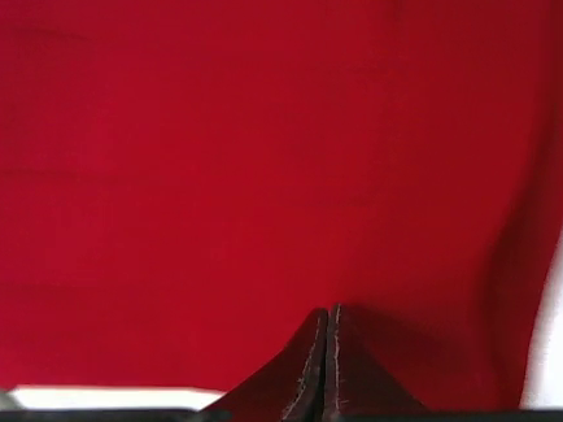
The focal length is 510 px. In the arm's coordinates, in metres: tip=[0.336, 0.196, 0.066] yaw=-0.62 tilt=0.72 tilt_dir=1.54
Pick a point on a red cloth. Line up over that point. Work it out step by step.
Red cloth: pixel (256, 131)
Going straight down, the gripper lands at: (369, 287)
Error right in the picture: about -0.038 m
Error up in the picture: about 0.052 m
Picture right, in the arm's axes = (cos(yaw), sin(yaw)) = (cos(-0.62), sin(-0.62)) = (0.814, -0.581)
Picture up, in the arm's axes = (-sin(yaw), cos(yaw)) = (0.581, 0.814)
Move = error right * picture right + error up * picture up = -0.038 * (0.814, -0.581) + 0.052 * (0.581, 0.814) = (-0.001, 0.064) m
Goal = tip + move = (0.336, 0.196) + (-0.001, 0.064) = (0.335, 0.260) m
Distance to move = sqrt((-0.001)^2 + 0.064^2) = 0.064 m
Lined up before the move (within 0.02 m)? 0.064 >= 0.02, so no
